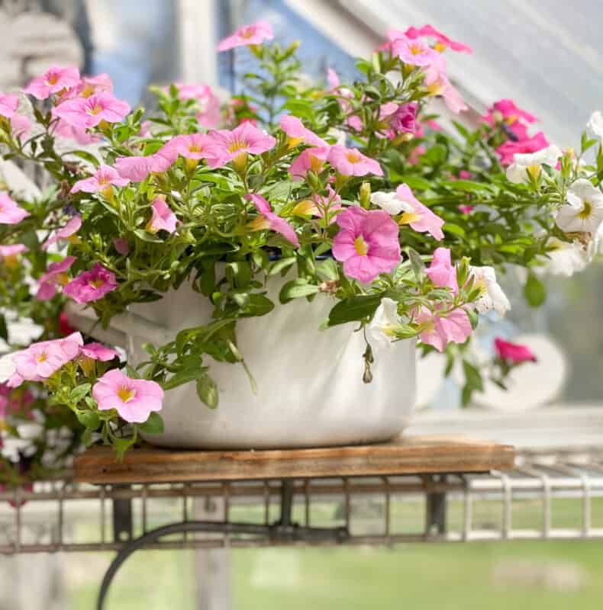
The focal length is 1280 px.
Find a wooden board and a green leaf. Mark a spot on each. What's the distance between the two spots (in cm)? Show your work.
Wooden board: at (294, 460), depth: about 57.7 cm
Green leaf: at (354, 309), depth: about 54.7 cm
Difference across the image: about 7.4 cm
Depth difference = 57.7 - 54.7 = 3.0 cm
Total distance = sqrt(difference across the image^2 + depth difference^2) = sqrt(7.4^2 + 3.0^2) = 8.0 cm
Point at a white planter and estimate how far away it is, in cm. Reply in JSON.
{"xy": [282, 377], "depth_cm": 58.7}
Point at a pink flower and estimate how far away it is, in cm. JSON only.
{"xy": [91, 110], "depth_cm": 56.0}
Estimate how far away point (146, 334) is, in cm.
59.5
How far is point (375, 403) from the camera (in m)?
0.601
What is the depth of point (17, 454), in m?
0.747
